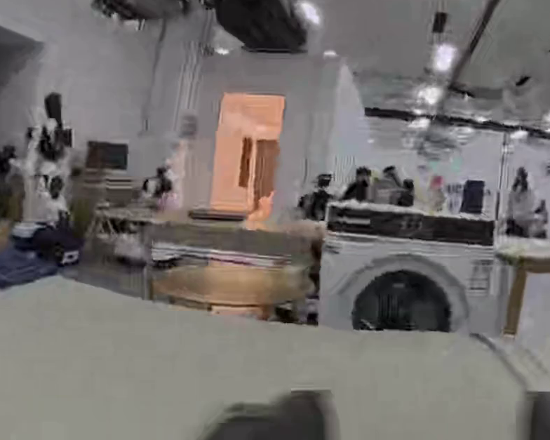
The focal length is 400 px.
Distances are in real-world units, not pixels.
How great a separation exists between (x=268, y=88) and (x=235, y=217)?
203.03 inches

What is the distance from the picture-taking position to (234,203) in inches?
273.30

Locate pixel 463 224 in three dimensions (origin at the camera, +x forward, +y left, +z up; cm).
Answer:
(119.2, -60.7, -1.6)

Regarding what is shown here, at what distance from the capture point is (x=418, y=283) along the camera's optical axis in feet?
4.164

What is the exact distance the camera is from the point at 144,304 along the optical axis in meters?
1.008

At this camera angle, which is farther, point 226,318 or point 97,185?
point 97,185

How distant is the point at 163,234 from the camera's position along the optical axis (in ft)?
5.436

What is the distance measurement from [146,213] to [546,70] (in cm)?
805.2

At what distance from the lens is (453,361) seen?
676 mm

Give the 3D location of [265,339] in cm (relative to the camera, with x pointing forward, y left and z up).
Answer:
(82.5, 2.9, -24.6)

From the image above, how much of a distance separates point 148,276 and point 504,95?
746.7 centimetres

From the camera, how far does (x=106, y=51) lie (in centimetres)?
541.6

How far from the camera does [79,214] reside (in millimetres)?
4447

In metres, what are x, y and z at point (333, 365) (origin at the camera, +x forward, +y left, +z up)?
(0.688, -0.094, -0.262)

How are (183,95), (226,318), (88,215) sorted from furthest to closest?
(183,95) > (88,215) > (226,318)

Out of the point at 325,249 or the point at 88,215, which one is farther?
the point at 88,215

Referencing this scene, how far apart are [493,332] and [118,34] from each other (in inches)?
247.75

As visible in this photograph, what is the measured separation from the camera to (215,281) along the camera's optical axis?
189.3cm

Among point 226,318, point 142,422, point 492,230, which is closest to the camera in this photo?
point 142,422

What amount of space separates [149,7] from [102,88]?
4.492 ft

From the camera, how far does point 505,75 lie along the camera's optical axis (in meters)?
6.618

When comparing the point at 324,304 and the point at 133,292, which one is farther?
the point at 133,292

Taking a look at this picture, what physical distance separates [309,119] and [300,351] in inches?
229.88
